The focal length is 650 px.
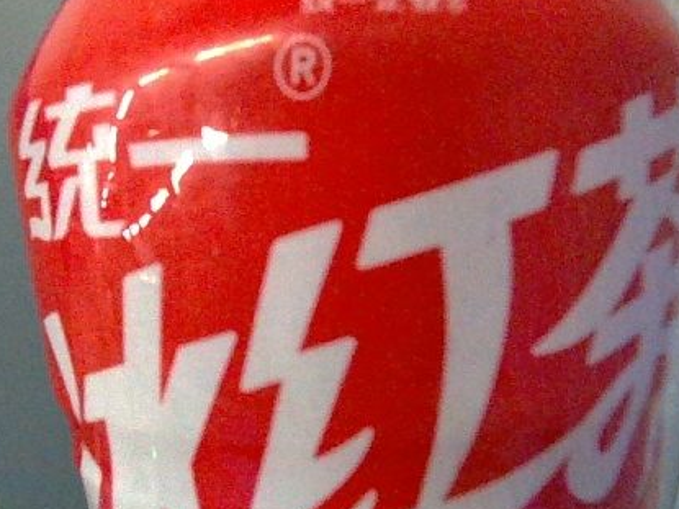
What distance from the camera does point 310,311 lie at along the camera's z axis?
5.8 cm

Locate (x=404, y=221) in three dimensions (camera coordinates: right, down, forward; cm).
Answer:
(0.6, -0.3, 5.9)

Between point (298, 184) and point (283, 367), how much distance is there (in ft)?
0.054

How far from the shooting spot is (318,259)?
5.8cm

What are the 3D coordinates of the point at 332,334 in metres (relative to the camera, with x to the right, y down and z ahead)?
(-0.001, 0.007, 0.058)

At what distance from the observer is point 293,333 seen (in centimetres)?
5.8

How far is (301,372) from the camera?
59mm

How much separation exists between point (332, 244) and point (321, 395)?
14 mm

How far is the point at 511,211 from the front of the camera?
6.1 cm

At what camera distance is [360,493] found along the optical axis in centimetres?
5.9

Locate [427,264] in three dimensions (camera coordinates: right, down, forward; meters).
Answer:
(0.008, 0.001, 0.059)

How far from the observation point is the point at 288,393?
0.193 ft

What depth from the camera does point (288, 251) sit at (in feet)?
0.191

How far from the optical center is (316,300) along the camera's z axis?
5.8 cm

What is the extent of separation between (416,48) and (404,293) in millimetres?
21
